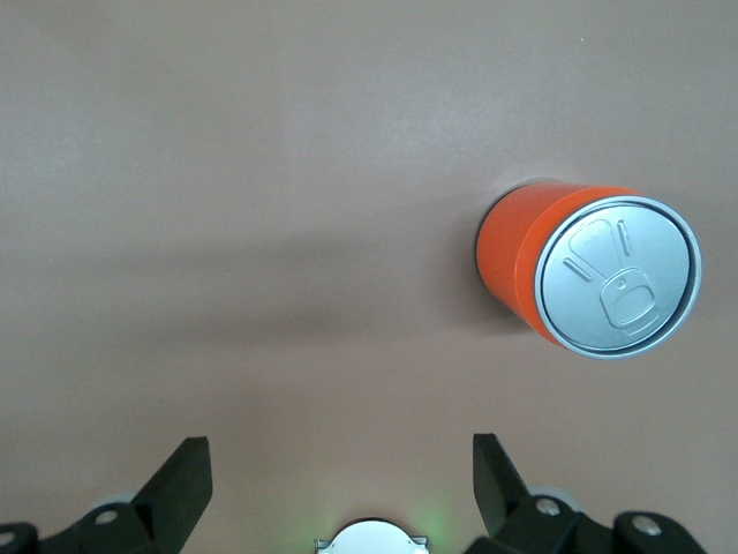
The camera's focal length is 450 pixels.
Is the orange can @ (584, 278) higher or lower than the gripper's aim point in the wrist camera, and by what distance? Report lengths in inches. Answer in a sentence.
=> The gripper's vertical error to the orange can @ (584, 278), expressed in its own frame, is 1.1 in up.
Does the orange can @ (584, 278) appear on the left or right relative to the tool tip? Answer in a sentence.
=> From the hand's current position, the orange can @ (584, 278) is to the right.
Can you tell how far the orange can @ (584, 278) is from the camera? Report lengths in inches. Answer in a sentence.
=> The orange can @ (584, 278) appears at a camera distance of 17.1 in.
